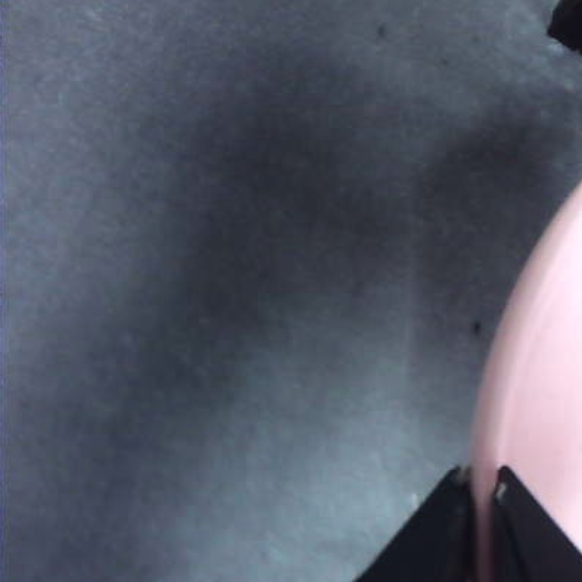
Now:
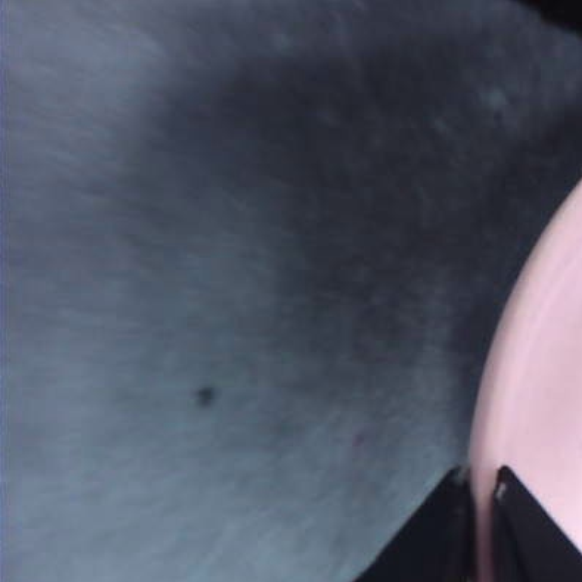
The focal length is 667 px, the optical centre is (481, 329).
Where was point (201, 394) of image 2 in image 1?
[473, 326]
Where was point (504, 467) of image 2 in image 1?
on the gripper
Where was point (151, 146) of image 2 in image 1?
[466, 165]
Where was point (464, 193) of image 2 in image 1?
out of view
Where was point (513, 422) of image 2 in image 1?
moved
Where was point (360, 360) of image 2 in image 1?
hidden
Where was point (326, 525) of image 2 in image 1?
hidden
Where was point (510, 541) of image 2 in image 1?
on the gripper
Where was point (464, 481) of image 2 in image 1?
on the gripper
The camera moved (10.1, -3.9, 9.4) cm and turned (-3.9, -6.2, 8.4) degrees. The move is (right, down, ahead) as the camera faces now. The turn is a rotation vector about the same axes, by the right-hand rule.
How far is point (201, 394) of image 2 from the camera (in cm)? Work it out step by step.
In image 1: (473, 326)
Lens distortion: small
With the camera's turn undone = (473, 326) rotated by (3.9, 6.2, -8.4) degrees = (542, 276)
Disparity in x = 542 − 201 = 341 px
Pixels from centre = 542 − 481 = 61 px
Depth = (focal length × move right − pixels from centre × move ahead) ÷ disparity = (667 × 10.1 − 61 × 9.4) ÷ 341 = (6736.7 − 573.4) ÷ 341 = 6163.3 ÷ 341 = 18.1 cm
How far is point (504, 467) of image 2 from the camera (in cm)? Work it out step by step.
In image 1: it moves with the camera, so can't triangulate
Depth ≈ 12.1 cm
